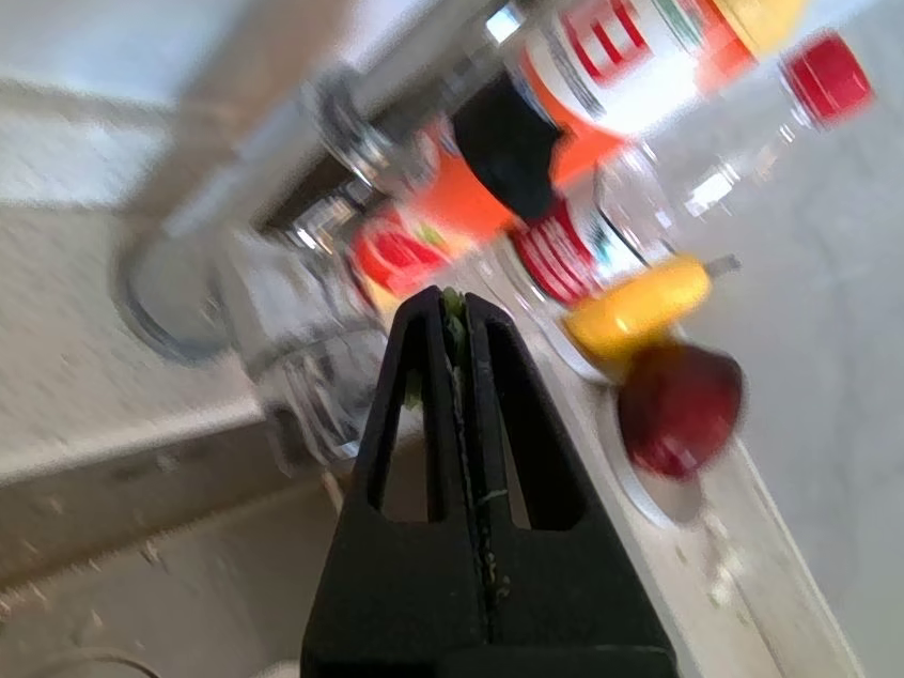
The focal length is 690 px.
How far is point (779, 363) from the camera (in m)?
0.48
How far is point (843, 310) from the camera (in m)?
0.45
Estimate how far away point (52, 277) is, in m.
0.26
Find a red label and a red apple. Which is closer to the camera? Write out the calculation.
Red label: pixel (552, 251), depth ≈ 33.0 cm
Red apple: pixel (681, 394), depth ≈ 43.1 cm
Comparison: 33.0 < 43.1
Answer: red label
